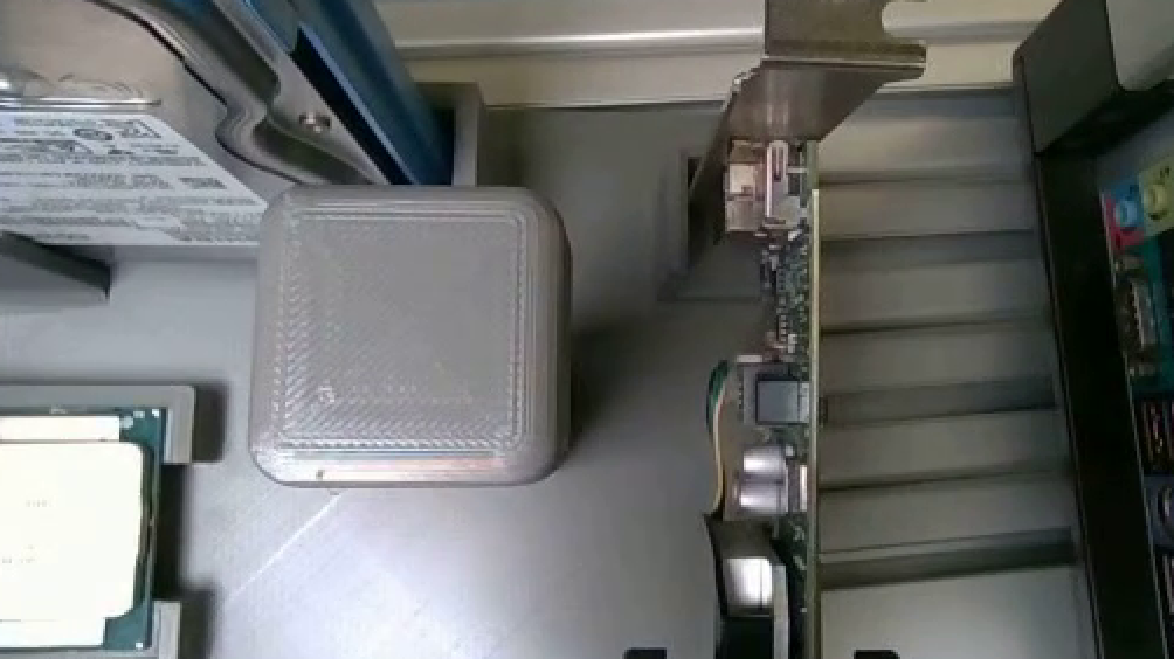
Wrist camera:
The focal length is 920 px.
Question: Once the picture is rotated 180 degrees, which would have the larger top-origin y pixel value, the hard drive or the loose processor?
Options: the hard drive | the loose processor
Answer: the hard drive

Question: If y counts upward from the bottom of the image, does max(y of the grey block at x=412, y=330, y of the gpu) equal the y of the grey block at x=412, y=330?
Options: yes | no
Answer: yes

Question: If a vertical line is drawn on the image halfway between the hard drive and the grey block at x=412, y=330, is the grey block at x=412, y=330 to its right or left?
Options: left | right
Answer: right

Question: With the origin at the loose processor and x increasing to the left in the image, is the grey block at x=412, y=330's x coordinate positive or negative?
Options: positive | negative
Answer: negative

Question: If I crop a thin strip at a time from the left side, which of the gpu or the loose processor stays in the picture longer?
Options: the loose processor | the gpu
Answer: the gpu

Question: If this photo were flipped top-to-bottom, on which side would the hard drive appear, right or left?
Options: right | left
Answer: left

